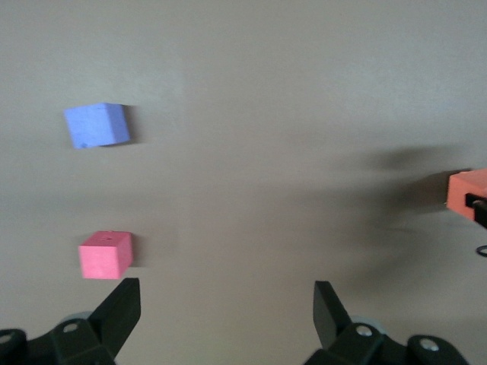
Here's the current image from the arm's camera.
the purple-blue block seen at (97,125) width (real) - 8.0 centimetres.
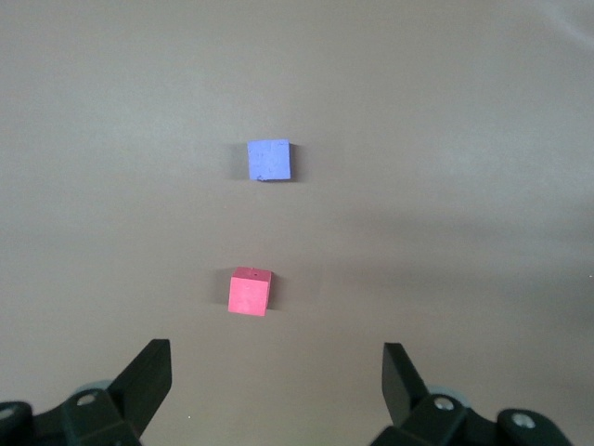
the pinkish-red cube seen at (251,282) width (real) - 6.1 centimetres.
